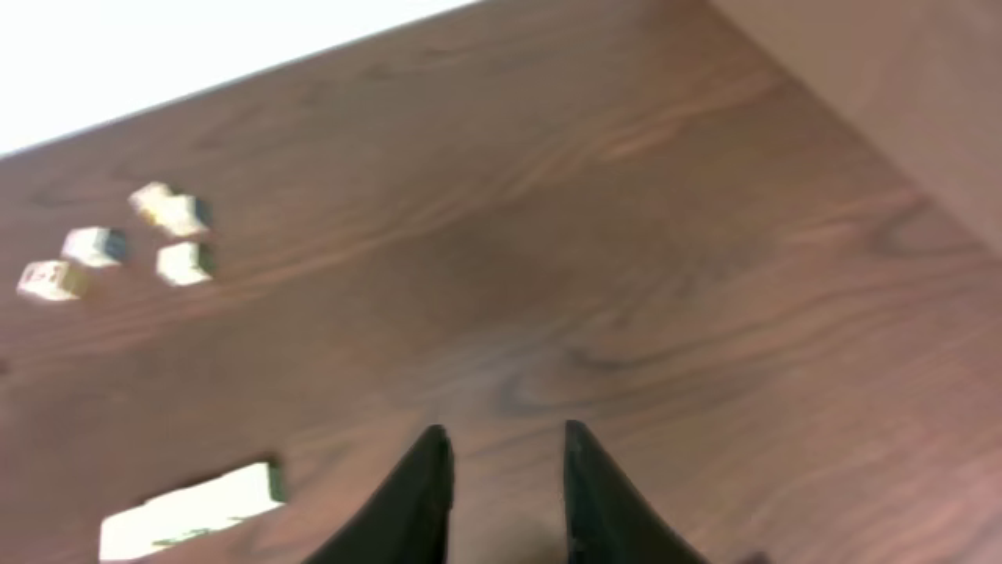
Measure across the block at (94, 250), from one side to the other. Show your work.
Physical size ≈ 4.1 cm
Edge pixels: (94, 227), (94, 267)
Size in the image = 267 - 227 = 40 px
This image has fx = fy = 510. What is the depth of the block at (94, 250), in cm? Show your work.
Distance from the camera = focal length × physical size / size in the image = 510 × 4.1 / 40 = 52.3 cm
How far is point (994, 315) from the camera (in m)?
0.44
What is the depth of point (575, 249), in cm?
50.4
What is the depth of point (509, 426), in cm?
42.4
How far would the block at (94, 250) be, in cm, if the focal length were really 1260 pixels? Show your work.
Distance from the camera = focal length × physical size / size in the image = 1260 × 4.1 / 40 = 129.2 cm
